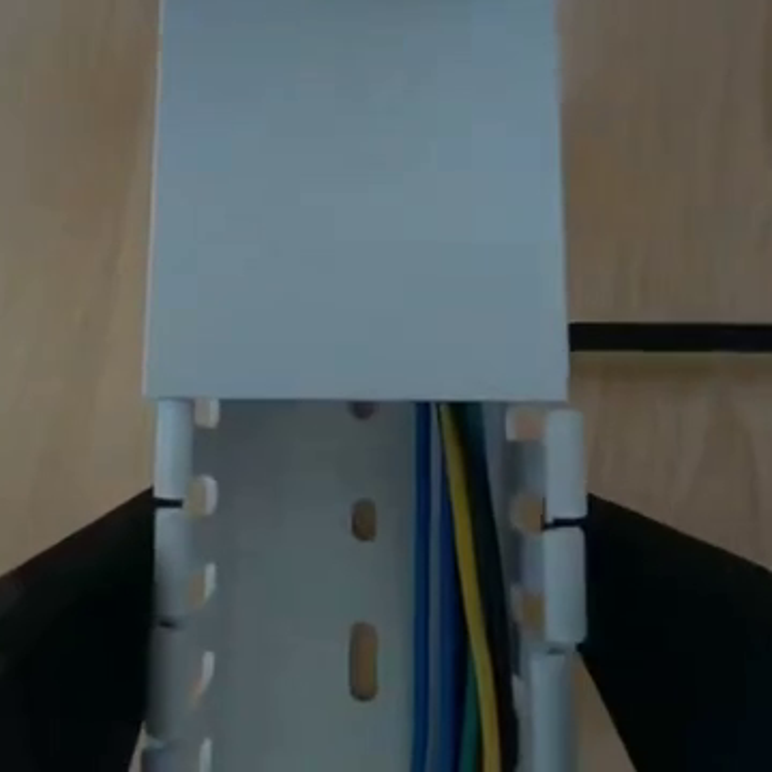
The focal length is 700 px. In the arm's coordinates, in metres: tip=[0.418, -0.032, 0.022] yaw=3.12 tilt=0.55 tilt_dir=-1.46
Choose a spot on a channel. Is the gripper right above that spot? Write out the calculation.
Channel: pixel (354, 558)
Going straight down, the gripper lands at: (370, 514)
Error right in the image ~ -0.003 m
Error up in the image ~ -0.007 m
Image right, in the arm's axes = (cos(yaw), sin(yaw)) = (cos(3.12), sin(3.12)) = (-1.000, 0.022)
Image up, in the arm's axes = (-sin(yaw), cos(yaw)) = (-0.022, -1.000)
Move = error right * image right + error up * image up = -0.003 * (-1.000, 0.022) + (-0.007) * (-0.022, -1.000) = (0.003, 0.007) m
Target = tip + move = (0.418, -0.032) + (0.003, 0.007) = (0.421, -0.025) m
Distance to move = sqrt(0.003**2 + 0.007**2) = 0.008 m
Lined up (within 0.02 m)? 0.008 < 0.02, so yes
